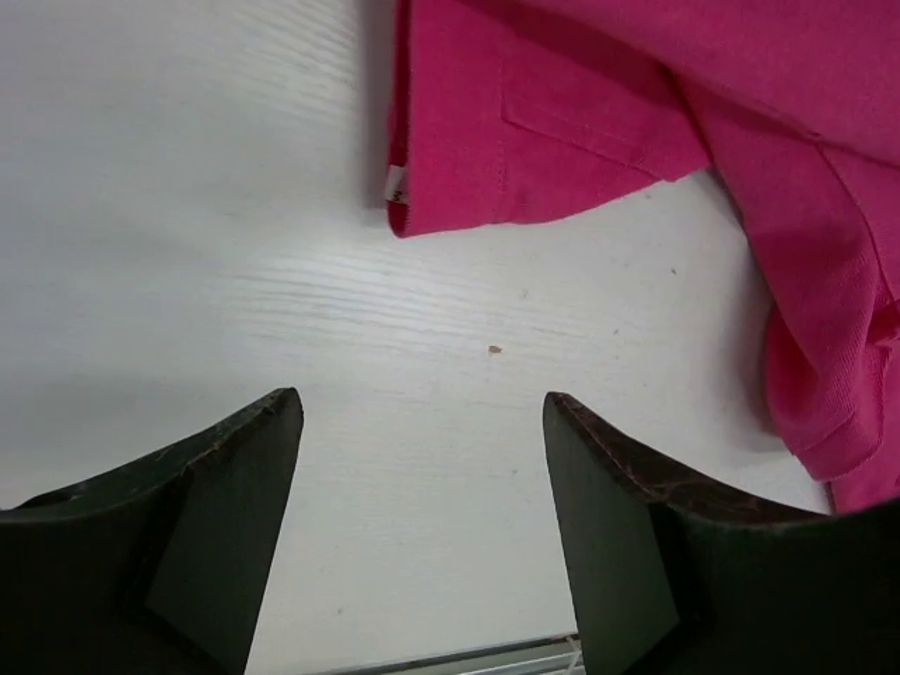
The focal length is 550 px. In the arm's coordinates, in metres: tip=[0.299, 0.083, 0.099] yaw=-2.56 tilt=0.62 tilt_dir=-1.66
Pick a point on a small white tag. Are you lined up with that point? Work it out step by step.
Small white tag: at (397, 184)
Where the gripper would land if lowered vertically: (343, 308)
Error right in the picture ≈ 0.017 m
Error up in the picture ≈ 0.049 m
Picture right, in the arm's axes = (cos(yaw), sin(yaw)) = (cos(-2.56), sin(-2.56)) = (-0.836, -0.549)
Picture up, in the arm's axes = (-sin(yaw), cos(yaw)) = (0.549, -0.836)
Move = error right · picture right + error up · picture up = 0.017 · (-0.836, -0.549) + 0.049 · (0.549, -0.836) = (0.013, -0.050) m
Goal = tip + move = (0.299, 0.083) + (0.013, -0.050) = (0.312, 0.033) m
Length of the move = √(0.013² + (-0.050)²) = 0.052 m
Lined up (within 0.02 m)? 0.052 ≥ 0.02, so no
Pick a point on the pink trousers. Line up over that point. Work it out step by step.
Pink trousers: at (563, 111)
Where the gripper would land if lowered vertically: (343, 308)
Error right in the picture ≈ 0.081 m
Error up in the picture ≈ 0.072 m
Picture right, in the arm's axes = (cos(yaw), sin(yaw)) = (cos(-2.56), sin(-2.56)) = (-0.836, -0.549)
Picture up, in the arm's axes = (-sin(yaw), cos(yaw)) = (0.549, -0.836)
Move = error right · picture right + error up · picture up = 0.081 · (-0.836, -0.549) + 0.072 · (0.549, -0.836) = (-0.028, -0.105) m
Goal = tip + move = (0.299, 0.083) + (-0.028, -0.105) = (0.271, -0.022) m
Length of the move = √((-0.028)² + (-0.105)²) = 0.109 m
Lined up before the move (within 0.02 m)? 0.109 ≥ 0.02, so no
